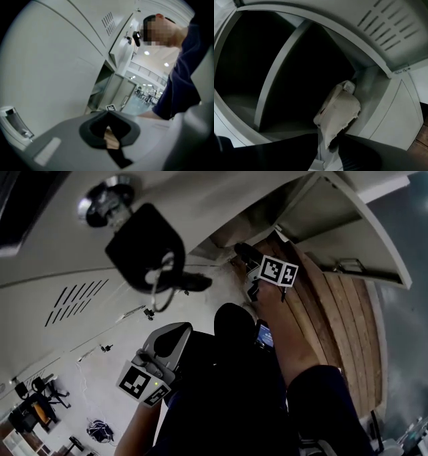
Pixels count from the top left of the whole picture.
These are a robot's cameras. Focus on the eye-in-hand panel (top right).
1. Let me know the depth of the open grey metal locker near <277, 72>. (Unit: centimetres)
The open grey metal locker near <277, 72> sits about 14 centimetres away.
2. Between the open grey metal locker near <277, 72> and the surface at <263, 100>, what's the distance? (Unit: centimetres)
Best guess: 7 centimetres.
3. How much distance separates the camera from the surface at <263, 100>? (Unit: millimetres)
It's about 138 millimetres away.
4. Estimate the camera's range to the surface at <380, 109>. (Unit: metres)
0.09 metres.
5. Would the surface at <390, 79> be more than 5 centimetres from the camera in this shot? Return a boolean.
true
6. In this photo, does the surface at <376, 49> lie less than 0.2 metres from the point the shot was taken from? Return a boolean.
true
